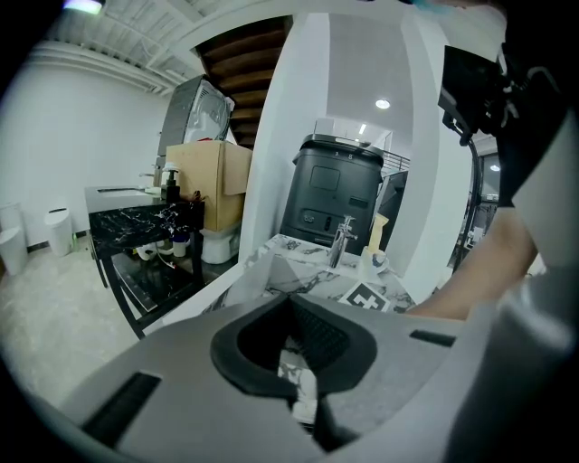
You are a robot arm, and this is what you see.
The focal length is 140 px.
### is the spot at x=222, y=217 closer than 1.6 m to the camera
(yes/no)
yes

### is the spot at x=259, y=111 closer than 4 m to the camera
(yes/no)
yes

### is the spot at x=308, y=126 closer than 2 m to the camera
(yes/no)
yes

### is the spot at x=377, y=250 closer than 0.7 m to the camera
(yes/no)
yes

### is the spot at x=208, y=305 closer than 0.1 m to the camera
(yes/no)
no

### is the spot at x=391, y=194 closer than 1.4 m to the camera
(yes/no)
yes

